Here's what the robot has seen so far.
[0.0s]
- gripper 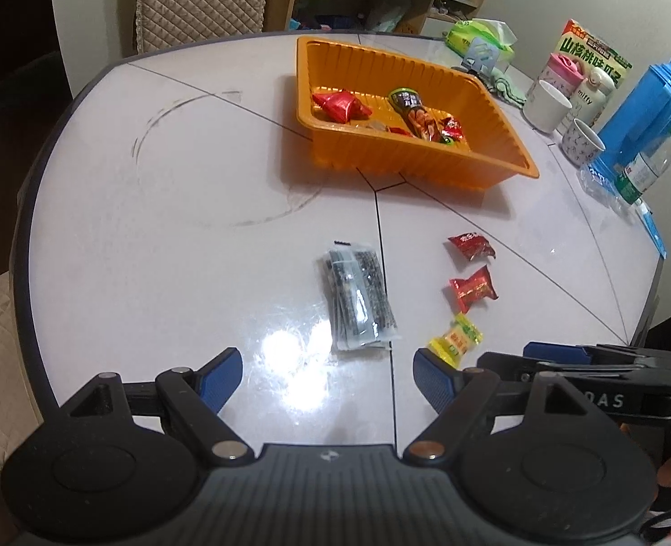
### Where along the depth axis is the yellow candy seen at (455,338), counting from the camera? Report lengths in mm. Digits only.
259

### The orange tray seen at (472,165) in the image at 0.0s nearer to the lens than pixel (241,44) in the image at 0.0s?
Yes.

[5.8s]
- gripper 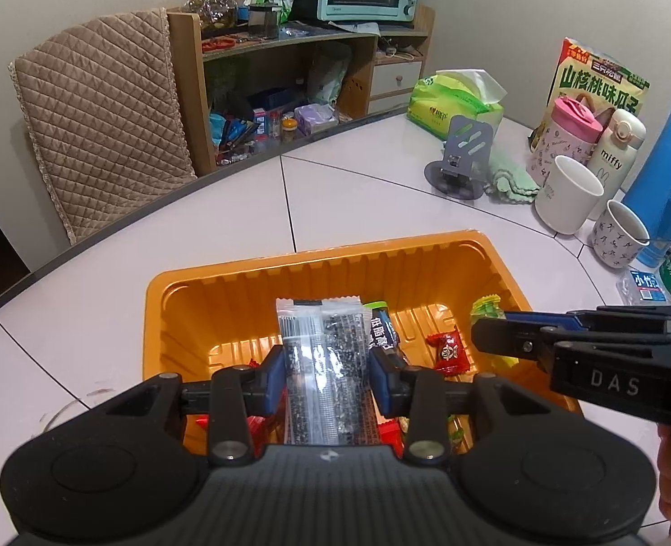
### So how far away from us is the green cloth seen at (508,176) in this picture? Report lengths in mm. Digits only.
402

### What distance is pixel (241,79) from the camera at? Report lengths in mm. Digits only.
1065

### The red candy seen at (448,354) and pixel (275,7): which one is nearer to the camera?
red candy seen at (448,354)

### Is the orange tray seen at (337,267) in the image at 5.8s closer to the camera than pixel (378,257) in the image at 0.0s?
Yes.

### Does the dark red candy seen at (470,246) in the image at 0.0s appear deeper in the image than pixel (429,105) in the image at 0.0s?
No.

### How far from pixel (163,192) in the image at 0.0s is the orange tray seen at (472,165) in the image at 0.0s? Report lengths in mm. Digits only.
312

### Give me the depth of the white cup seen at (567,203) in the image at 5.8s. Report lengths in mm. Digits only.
353

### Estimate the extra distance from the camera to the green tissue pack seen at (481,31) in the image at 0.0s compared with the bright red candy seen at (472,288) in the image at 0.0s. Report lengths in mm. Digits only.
287

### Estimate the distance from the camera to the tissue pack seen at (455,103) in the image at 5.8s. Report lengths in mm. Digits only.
458

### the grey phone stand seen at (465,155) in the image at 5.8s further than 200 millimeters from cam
Yes.

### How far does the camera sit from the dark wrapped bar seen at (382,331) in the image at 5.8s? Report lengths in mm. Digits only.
258

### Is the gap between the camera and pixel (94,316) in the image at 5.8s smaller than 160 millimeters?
No.

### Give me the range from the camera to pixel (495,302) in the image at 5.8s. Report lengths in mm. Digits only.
184

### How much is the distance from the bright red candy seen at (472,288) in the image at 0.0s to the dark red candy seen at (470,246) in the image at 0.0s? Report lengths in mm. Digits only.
50

